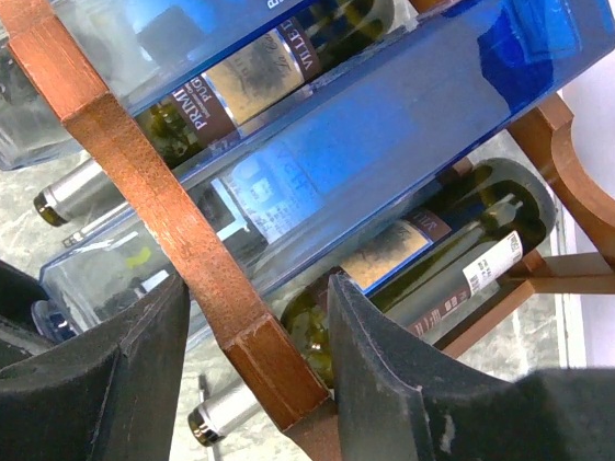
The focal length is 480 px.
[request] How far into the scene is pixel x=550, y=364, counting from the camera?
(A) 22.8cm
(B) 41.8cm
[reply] (B) 41.8cm
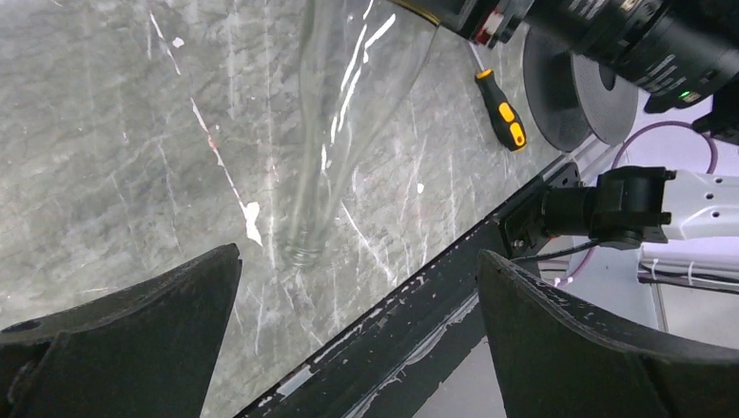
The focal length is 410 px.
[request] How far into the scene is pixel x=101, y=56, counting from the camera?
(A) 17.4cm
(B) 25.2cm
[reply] (B) 25.2cm
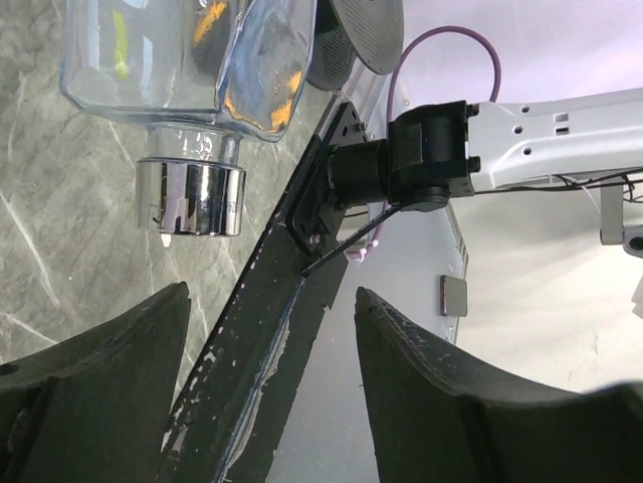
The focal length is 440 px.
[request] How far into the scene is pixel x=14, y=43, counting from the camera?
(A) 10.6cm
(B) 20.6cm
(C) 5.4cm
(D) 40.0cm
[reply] (B) 20.6cm
